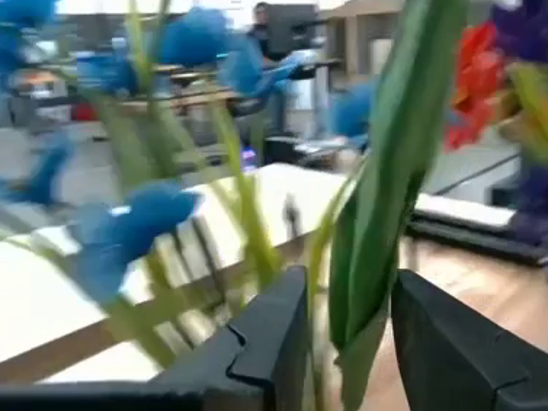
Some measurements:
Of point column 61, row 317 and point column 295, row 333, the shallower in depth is point column 295, row 333.
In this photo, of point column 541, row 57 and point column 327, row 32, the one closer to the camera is point column 541, row 57.
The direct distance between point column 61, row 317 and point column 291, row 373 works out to 23 centimeters.
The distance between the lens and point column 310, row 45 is 415 centimeters.
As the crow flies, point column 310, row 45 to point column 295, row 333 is 432 centimeters.
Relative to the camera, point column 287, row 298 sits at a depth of 9 centimeters.
